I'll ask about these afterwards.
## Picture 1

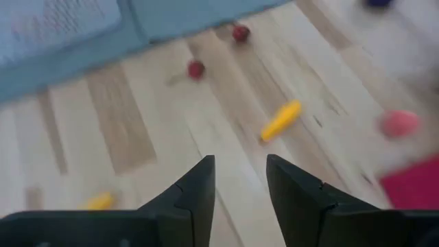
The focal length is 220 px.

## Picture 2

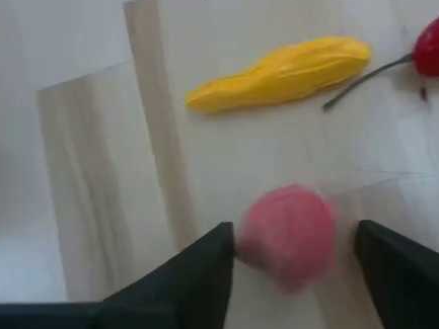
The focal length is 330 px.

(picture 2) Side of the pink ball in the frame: right.
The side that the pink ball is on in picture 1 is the right.
